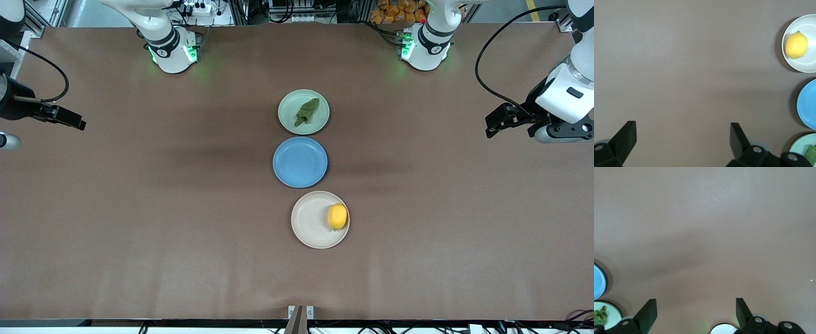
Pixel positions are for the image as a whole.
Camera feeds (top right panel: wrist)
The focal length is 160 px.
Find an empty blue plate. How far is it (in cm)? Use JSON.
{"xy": [812, 103], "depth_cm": 57.6}
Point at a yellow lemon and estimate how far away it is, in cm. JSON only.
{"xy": [796, 44], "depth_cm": 50.1}
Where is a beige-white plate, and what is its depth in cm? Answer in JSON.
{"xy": [814, 26], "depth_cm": 55.0}
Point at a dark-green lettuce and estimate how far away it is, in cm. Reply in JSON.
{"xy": [814, 152], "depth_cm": 59.1}
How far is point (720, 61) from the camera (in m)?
0.578
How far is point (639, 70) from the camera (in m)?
0.587
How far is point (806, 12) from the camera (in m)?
0.555
